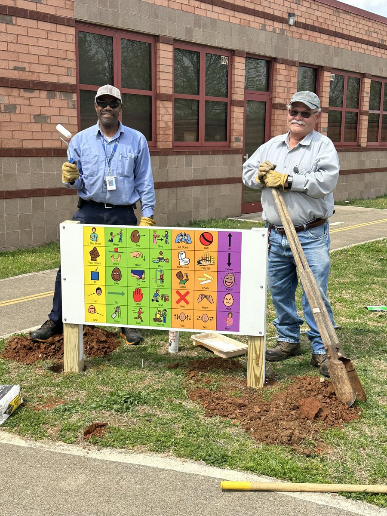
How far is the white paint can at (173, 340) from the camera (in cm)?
531.6
